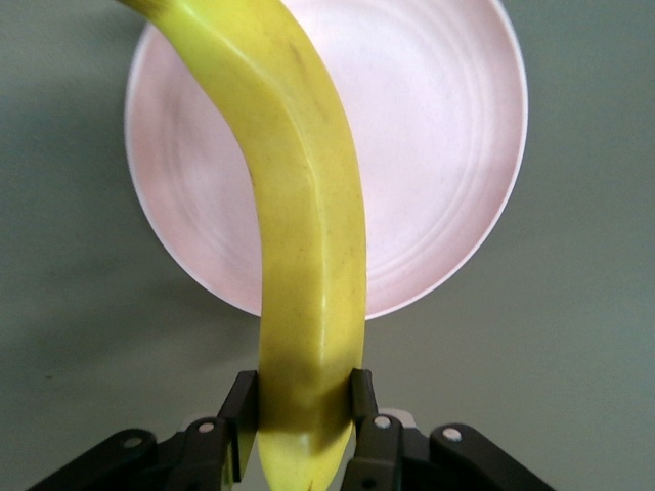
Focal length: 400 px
Operator: Which is closest to the camera between the spot at 566,254 and the banana near 308,266?
Robot: banana near 308,266
Operator: Estimate depth: the spot at 451,392. Give it in cm.
Robot: 31.3
Operator: Give me the difference in range between the spot at 256,359 and the spot at 34,82, the first being farther. Give it in cm.
Robot: 8.8
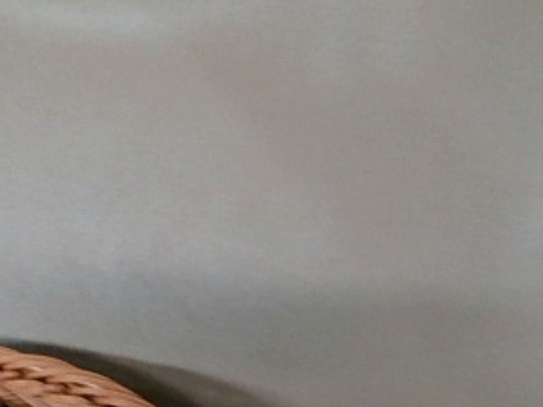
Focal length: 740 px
Operator: Estimate depth: the spot at 308,141. Give it in cm.
Robot: 34.6
